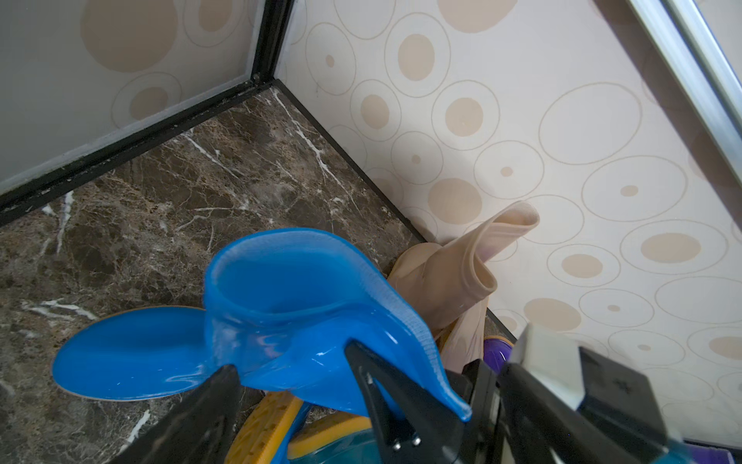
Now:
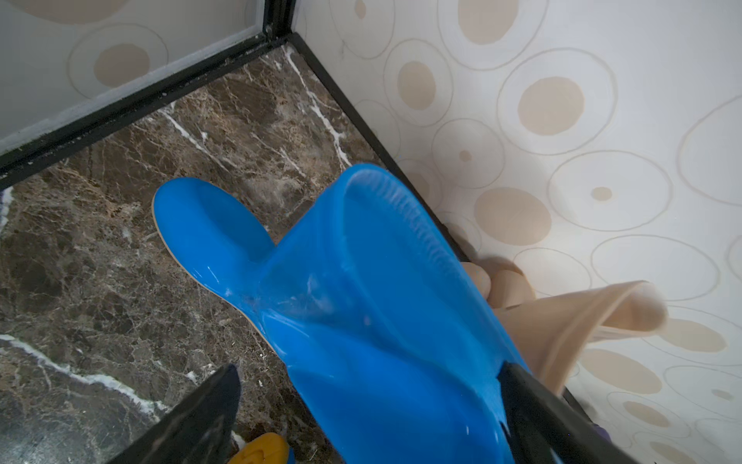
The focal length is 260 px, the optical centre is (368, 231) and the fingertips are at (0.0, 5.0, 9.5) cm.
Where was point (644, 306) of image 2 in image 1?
[525, 213]
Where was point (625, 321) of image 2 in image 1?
[518, 224]
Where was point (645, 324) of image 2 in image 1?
[528, 223]
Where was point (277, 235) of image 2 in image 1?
[279, 225]
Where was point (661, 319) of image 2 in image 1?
[535, 219]
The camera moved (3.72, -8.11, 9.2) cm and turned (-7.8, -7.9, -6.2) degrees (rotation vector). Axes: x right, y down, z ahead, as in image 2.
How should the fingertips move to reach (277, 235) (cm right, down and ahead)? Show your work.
Same point in image 1: (279, 225)
Lens distortion: small
Corrected for the turn = (279, 225) rotated by (7.8, 7.9, 6.2) degrees = (319, 183)
Disparity in y = 183 − 235 = -52 px
Pixels from centre = 183 − 231 = -48 px
Depth = (focal length × move down − pixels from centre × move ahead) / disparity = (260 × (-8.11) − (-48) × 9.2) / (-52) = (-2108.6 − (-441.6)) / (-52) = -1667 / (-52) = 32.1 cm
Right of the camera = (x − centre x) × depth / focal length = (277 − 368) × 32.1 / 260 = -11.2 cm
Down from the camera = (y − centre y) × depth / focal length = (235 − 231) × 32.1 / 260 = 0.5 cm
From the fingertips = (right, down, depth) − fingertips = (-11.2, 0.5, 32.1) − (0.0, 5.0, 9.5) = (-11.2, -4.5, 22.6) cm
Between the fingers? no
